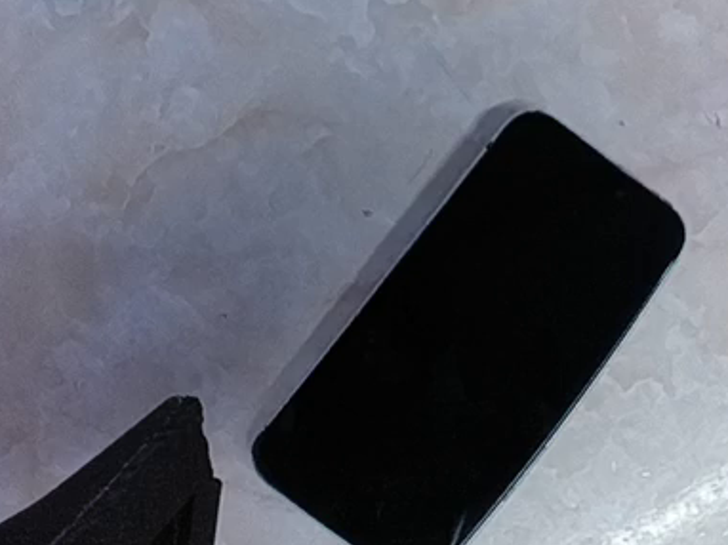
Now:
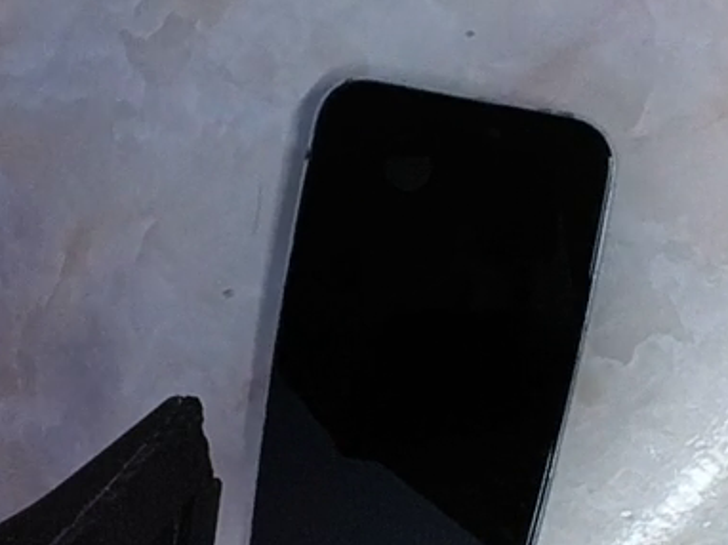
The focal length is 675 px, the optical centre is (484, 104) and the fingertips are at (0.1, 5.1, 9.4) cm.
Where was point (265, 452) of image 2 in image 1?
[340, 343]
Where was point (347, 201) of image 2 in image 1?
[501, 189]
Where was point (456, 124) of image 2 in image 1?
[597, 175]
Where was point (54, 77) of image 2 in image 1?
out of view
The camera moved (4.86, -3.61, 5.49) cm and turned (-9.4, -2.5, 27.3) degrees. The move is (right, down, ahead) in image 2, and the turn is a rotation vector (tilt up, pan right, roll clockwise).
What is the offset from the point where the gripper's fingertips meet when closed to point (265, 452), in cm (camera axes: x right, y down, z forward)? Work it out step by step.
In image 1: (340, 343)
Lens distortion: too large to triangulate
Estimated depth ~ 14.5 cm
Right of the camera ~ -5.4 cm
Down from the camera ~ 8.6 cm
Offset = (right, down, depth) - fingertips = (-5.4, 8.6, 14.5) - (0.1, 5.1, 9.4) = (-5.5, 3.5, 5.1) cm
Would closing now pinch that exact spot? no
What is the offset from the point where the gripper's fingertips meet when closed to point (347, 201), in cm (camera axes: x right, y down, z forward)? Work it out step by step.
In image 1: (501, 189)
Lens distortion: small
With the camera's turn undone = (501, 189) rotated by (9.4, 2.5, -27.3) degrees = (540, 58)
Shift in x = 540 - 347 = 193 px
Pixels from centre = 540 - 484 = 56 px
Depth = (focal length * move right - pixels from centre * move ahead) / shift = (675 * 4.86 - 56 * 5.49) / 193 = (3280.5 - 307.44) / 193 = 2973.06 / 193 = 15.4 cm
Right of the camera = (x - centre x) * depth / focal length = (347 - 484) * 15.4 / 675 = -3.1 cm
Down from the camera = (y - centre y) * depth / focal length = (201 - 104) * 15.4 / 675 = 2.2 cm
Offset = (right, down, depth) - fingertips = (-3.1, 2.2, 15.4) - (0.1, 5.1, 9.4) = (-3.2, -2.9, 6.0) cm
Would closing now pinch that exact spot? no
